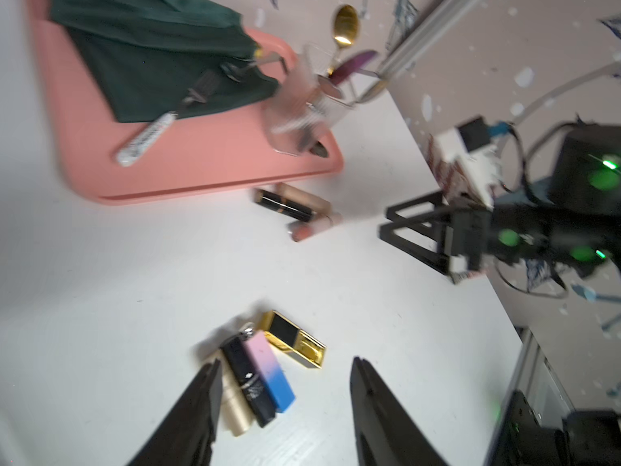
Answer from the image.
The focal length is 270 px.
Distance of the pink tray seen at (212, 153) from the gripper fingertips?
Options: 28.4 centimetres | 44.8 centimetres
28.4 centimetres
